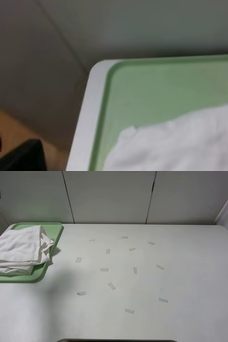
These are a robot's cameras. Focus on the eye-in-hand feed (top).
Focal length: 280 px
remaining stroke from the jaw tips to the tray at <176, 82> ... 37.4 centimetres
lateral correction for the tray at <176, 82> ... Right
